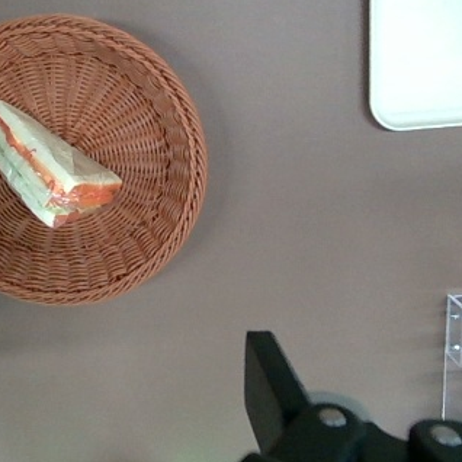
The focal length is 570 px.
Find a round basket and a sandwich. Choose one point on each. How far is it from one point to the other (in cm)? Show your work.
Round basket: at (125, 80), depth ≈ 57.7 cm
Sandwich: at (47, 166), depth ≈ 49.8 cm
Gap across the image ≈ 10.7 cm
Depth gap = 57.7 − 49.8 = 7.9 cm
Distance = √(gap across the image² + depth gap²) = √(10.7² + 7.9²) = 13.3 cm
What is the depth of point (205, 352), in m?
0.67
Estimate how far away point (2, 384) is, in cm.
67.3
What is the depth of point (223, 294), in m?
0.65
